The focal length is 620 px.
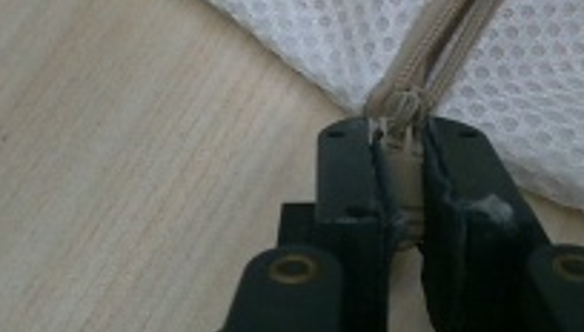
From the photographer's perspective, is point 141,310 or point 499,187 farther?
point 141,310

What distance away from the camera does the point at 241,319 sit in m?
0.064

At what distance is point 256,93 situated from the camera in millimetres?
140

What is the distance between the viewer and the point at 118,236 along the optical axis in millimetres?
134

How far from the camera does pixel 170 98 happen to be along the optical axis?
14.1 centimetres

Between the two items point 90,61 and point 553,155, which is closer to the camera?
point 553,155

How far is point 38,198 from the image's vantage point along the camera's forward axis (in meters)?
0.136

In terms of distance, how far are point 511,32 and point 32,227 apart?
109mm

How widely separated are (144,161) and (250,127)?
0.079 ft

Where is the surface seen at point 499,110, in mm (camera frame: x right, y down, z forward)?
(42, -11, 122)

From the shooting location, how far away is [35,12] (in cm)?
14.5

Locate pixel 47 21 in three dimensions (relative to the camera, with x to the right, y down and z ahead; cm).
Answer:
(-5.5, -3.3, 14.4)

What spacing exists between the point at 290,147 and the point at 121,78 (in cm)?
4.1

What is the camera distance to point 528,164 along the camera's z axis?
0.391 ft

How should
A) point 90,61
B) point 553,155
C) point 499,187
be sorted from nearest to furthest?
point 499,187, point 553,155, point 90,61

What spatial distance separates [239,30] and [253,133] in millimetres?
23

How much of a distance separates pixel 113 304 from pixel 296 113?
54mm

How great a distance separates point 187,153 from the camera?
0.139m

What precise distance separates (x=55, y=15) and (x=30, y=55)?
0.43 inches

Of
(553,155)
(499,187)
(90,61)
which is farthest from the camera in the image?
(90,61)

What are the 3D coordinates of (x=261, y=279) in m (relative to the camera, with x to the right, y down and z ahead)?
(-0.003, 0.012, 0.070)

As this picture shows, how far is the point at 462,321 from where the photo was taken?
7.6cm

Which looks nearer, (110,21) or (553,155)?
(553,155)
